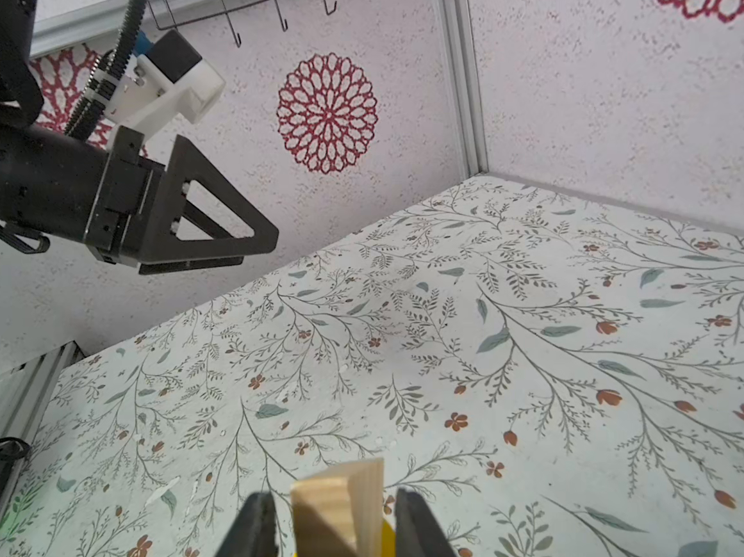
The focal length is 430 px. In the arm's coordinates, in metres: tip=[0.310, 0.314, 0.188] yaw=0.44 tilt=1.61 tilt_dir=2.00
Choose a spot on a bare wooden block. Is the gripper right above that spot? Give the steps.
Bare wooden block: at (338, 499)
Spot straight below the gripper: (330, 516)
Error right in the image ≈ 0.003 m
Error up in the image ≈ 0.000 m
Image right, in the arm's axes = (cos(yaw), sin(yaw)) = (cos(0.44), sin(0.44)) = (0.905, 0.426)
Image up, in the arm's axes = (-sin(yaw), cos(yaw)) = (-0.426, 0.905)
Move = error right × image right + error up × image up = 0.003 × (0.905, 0.426) + 0.000 × (-0.426, 0.905) = (0.003, 0.001) m
Goal = tip + move = (0.310, 0.314) + (0.003, 0.001) = (0.313, 0.315) m
Length of the move = √(0.003² + 0.001²) = 0.003 m
Lined up (within 0.02 m)? 0.003 < 0.02, so yes
